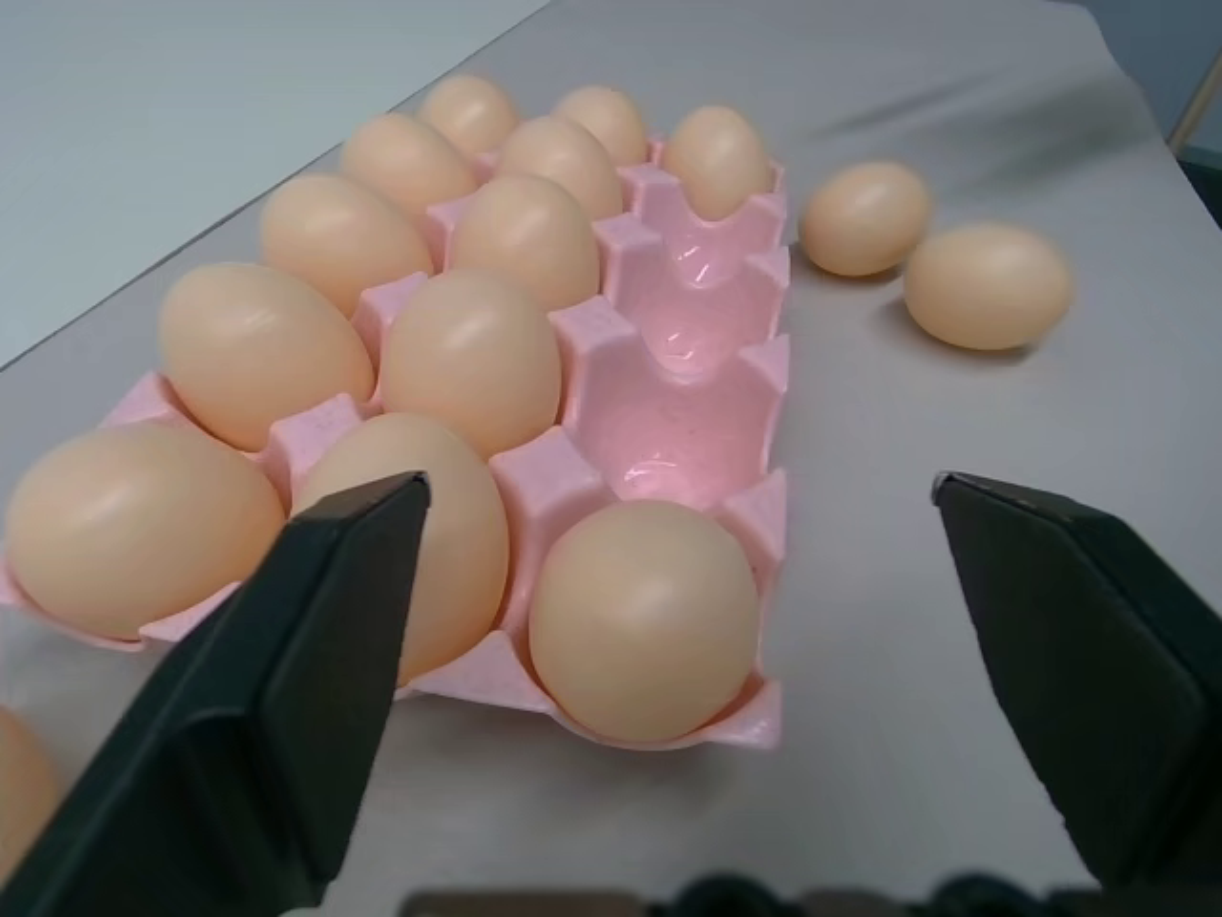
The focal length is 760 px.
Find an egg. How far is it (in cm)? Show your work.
Location: (646, 602)
Endpoints: (644, 501), (644, 742)
Size in pixels = 742 - 501 = 241 px
True size: about 3.9 cm
Distance = focal length * true size / size in pixels = 760 * 3.9 / 241 = 12.3 cm
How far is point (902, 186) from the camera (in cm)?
25.1
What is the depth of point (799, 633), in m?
0.162
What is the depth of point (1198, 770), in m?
0.060
